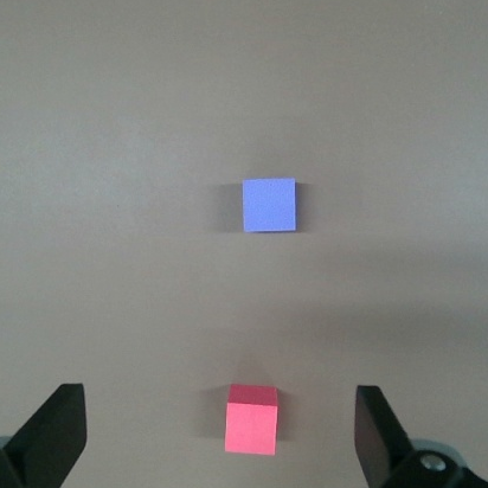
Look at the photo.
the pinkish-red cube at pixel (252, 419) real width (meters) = 0.06
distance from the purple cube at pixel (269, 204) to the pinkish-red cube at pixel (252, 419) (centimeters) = 26
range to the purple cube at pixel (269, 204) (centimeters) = 53
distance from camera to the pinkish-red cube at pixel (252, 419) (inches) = 22
